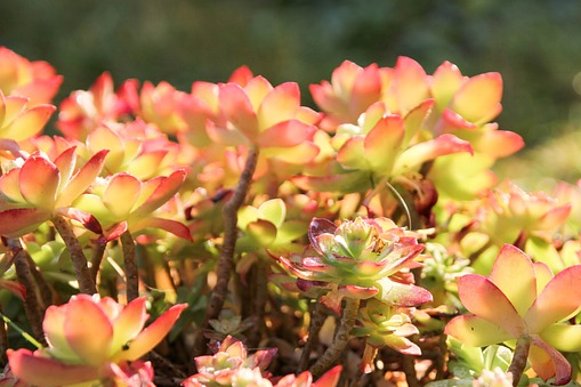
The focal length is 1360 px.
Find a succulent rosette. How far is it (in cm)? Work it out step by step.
Pixel: (93, 349)
Edges: (13, 370), (184, 308)
Size in pixels = √((184 − 13)² + (370 − 308)²) = 182 px
Actual size ≈ 5.9 cm
Distance = focal length × actual size ÷ size in pixels = 1360 × 5.9 ÷ 182 = 44.1 cm
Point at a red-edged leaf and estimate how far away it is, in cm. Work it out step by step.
Pixel: (48, 370)
Edges: (8, 362), (97, 378)
Size in pixels = √((97 − 8)² + (378 − 362)²) = 90 px
Actual size ≈ 2.9 cm
Distance = focal length × actual size ÷ size in pixels = 1360 × 2.9 ÷ 90 = 43.8 cm
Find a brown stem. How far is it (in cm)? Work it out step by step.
Pixel: (227, 246)
Edges: (202, 351), (252, 147)
Size in pixels = √((252 − 202)² + (351 − 147)²) = 210 px
Actual size ≈ 8.6 cm
Distance = focal length × actual size ÷ size in pixels = 1360 × 8.6 ÷ 210 = 55.7 cm
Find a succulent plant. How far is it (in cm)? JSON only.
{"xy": [527, 311], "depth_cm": 48.9}
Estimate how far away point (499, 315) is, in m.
0.487
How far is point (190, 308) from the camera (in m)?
0.588
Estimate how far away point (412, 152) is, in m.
0.564
